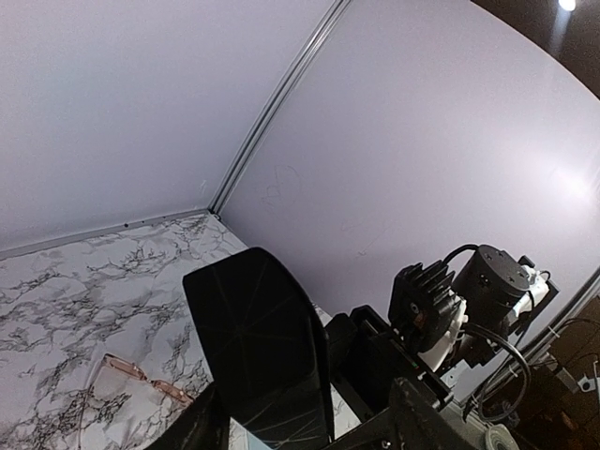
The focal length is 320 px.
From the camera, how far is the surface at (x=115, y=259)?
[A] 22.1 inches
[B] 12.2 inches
A

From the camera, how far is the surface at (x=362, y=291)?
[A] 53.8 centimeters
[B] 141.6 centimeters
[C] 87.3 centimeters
C

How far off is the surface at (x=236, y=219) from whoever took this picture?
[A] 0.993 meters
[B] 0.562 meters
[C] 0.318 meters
A

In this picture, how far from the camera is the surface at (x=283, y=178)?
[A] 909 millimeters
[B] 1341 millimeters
A

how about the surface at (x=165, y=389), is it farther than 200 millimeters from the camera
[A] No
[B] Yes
B

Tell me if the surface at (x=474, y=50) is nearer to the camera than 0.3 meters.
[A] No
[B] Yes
A

